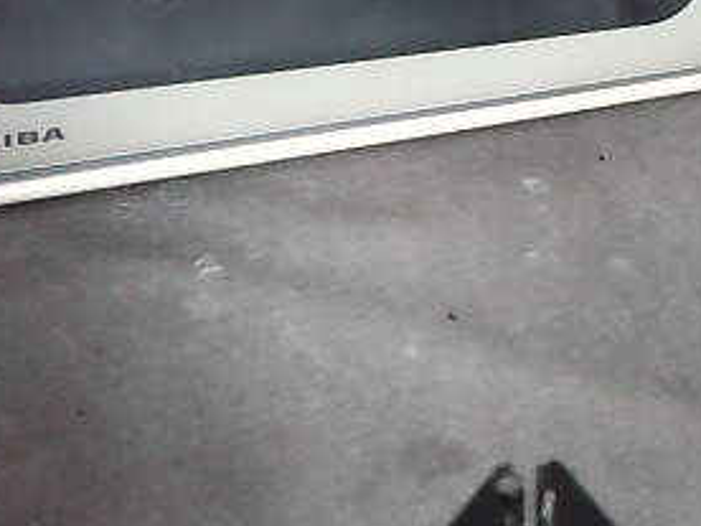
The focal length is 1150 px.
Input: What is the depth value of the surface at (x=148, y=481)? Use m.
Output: 0.342 m
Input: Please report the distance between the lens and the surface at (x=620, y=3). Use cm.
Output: 41.3 cm
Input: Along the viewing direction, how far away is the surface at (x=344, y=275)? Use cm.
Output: 38.7 cm
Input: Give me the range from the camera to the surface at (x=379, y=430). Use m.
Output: 0.363 m
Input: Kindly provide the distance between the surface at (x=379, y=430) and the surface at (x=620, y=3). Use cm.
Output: 18.0 cm
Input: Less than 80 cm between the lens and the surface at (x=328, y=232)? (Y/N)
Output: Y
